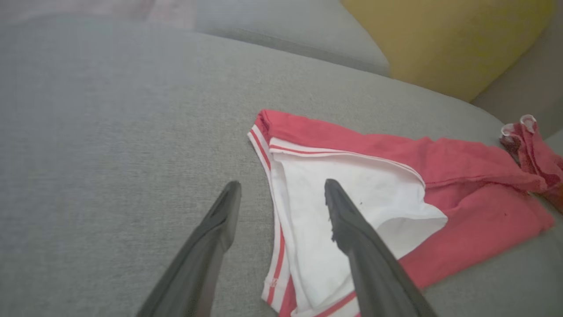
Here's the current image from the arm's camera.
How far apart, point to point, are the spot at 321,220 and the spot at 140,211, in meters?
0.132m
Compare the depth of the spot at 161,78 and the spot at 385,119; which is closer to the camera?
the spot at 161,78
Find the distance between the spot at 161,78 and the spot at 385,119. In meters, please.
0.293m
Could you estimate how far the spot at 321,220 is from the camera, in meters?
0.168m
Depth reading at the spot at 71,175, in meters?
0.148m
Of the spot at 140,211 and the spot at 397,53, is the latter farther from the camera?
yes
